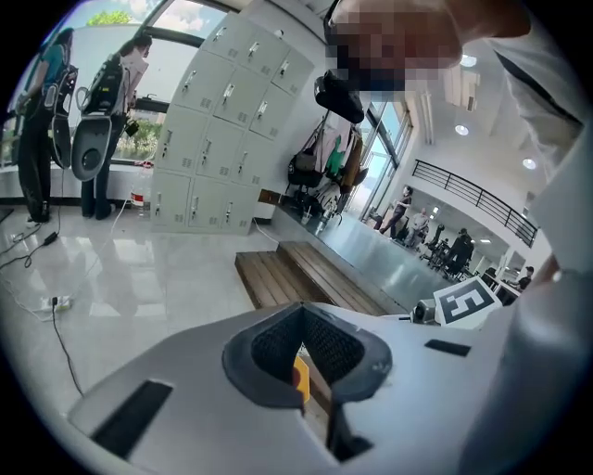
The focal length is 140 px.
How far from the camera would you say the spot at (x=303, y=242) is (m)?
1.355 meters.
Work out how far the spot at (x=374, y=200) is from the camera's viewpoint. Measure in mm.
4929 millimeters.
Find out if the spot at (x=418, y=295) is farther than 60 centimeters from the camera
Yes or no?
Yes.
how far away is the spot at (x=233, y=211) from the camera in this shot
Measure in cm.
123.4 centimeters.
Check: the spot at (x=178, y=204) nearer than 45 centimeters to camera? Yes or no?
No.
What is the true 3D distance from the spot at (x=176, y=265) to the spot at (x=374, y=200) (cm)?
581.3 centimeters.
